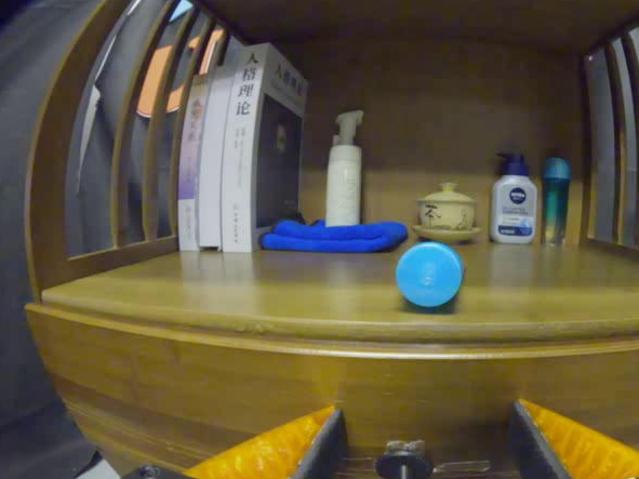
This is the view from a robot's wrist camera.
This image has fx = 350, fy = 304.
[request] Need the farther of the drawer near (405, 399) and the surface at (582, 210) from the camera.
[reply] surface at (582, 210)
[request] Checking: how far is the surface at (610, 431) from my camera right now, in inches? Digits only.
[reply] 4.0
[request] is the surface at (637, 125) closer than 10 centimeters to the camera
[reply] no
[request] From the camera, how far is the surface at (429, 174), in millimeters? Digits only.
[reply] 452
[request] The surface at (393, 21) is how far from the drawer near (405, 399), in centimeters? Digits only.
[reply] 52.3
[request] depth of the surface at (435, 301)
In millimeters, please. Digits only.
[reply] 147
